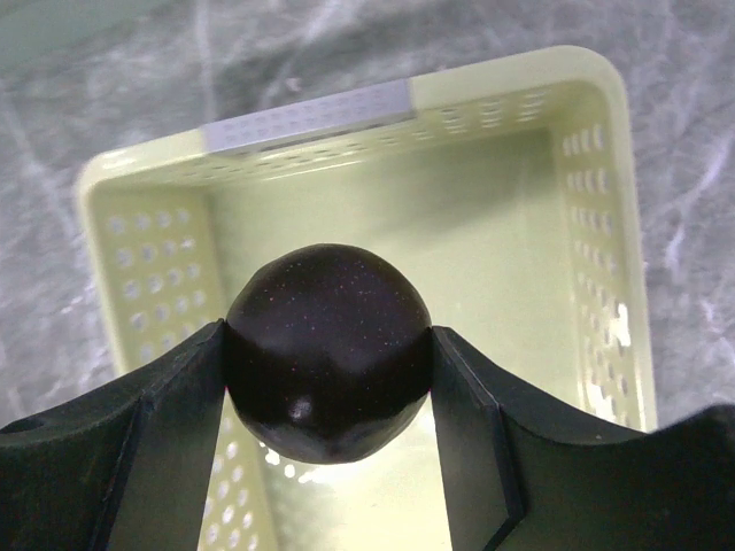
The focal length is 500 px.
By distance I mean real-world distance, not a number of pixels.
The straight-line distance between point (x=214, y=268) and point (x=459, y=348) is 19.6 cm.
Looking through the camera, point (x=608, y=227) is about 17.6 cm away.
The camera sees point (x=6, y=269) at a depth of 32.4 cm.
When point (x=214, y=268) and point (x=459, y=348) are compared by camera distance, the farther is point (x=214, y=268).
